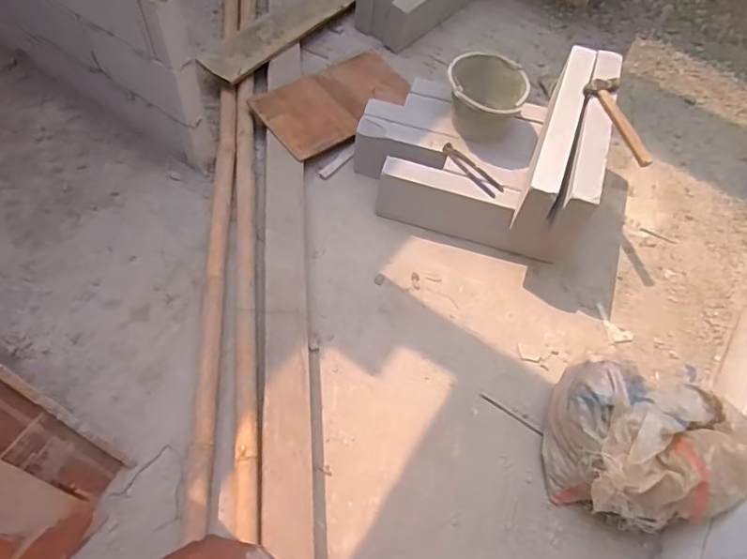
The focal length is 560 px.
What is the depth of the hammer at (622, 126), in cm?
151.7
